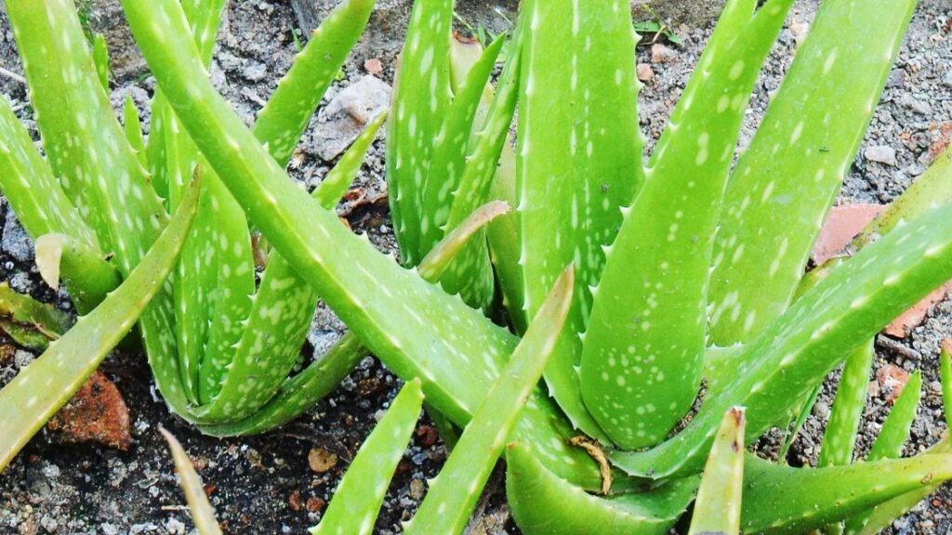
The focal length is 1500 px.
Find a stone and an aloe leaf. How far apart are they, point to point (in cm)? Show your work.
Stone: at (349, 116), depth ≈ 136.3 cm
Aloe leaf: at (280, 314), depth ≈ 97.6 cm
Offset in the image plane ≈ 16.9 cm
Depth offset = 136.3 − 97.6 = 38.7 cm
Straight-line distance = √(offset in the image plane² + depth offset²) = √(16.9² + 38.7²) = 42.2 cm
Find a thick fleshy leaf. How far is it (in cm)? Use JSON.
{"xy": [347, 345], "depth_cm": 101.3}
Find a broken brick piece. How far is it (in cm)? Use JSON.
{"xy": [95, 415], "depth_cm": 111.5}
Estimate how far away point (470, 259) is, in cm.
105.0
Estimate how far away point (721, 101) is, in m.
0.80
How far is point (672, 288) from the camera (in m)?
0.89
